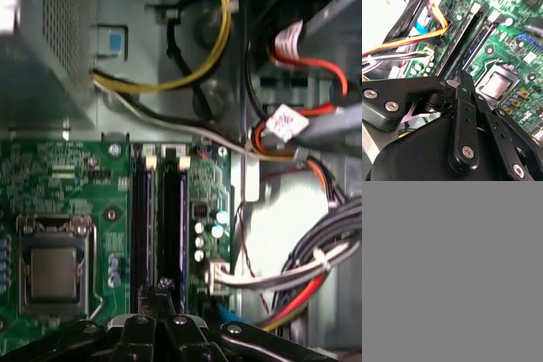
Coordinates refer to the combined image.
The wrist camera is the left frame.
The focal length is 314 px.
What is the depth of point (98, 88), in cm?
22.1
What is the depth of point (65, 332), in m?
0.097
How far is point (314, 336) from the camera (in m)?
0.229
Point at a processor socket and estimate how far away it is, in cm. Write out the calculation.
Position in the image: (54, 270)
Opposite edges: (56, 216), (56, 316)
Size in pixels = 316 - 216 = 100 px
True size ~ 6.6 cm
Distance = focal length * true size / size in pixels = 314 * 6.6 / 100 = 20.7 cm
